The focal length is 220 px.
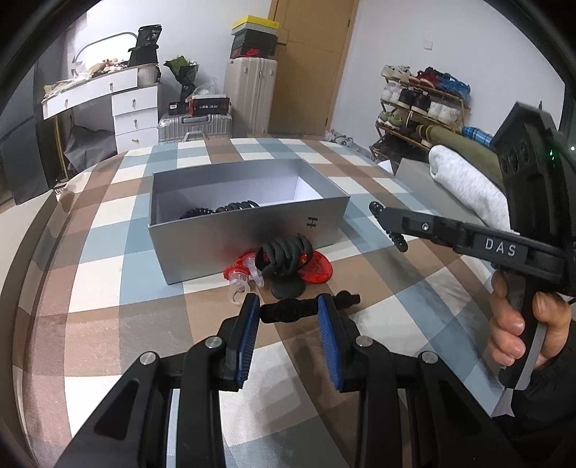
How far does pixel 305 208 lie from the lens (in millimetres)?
192

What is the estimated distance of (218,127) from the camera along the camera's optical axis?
117.8cm

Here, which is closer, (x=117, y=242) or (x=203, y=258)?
(x=203, y=258)

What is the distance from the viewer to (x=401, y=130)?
1287 millimetres

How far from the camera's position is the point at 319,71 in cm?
171.0

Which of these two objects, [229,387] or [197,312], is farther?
[197,312]

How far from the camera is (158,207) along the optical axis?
0.20 metres

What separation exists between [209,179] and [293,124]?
218.0 centimetres

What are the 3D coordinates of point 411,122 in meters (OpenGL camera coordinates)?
(0.886, 0.885, -1.230)

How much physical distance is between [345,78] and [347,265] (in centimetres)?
243.8

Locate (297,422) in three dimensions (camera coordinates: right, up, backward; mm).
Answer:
(6, -117, -112)

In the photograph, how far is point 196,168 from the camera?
21.2 centimetres

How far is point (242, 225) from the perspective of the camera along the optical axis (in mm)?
172

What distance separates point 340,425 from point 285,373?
0.06m

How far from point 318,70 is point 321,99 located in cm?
33.8

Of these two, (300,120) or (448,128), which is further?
(300,120)

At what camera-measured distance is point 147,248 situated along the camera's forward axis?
199mm

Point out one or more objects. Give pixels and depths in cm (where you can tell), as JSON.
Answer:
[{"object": "black braided band", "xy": [298, 307]}, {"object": "grey open box", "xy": [248, 230], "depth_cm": 17.8}, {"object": "white desk", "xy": [96, 89]}, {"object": "white towel roll", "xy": [464, 187], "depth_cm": 31.1}, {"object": "shoe rack", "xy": [435, 120], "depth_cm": 100.4}]
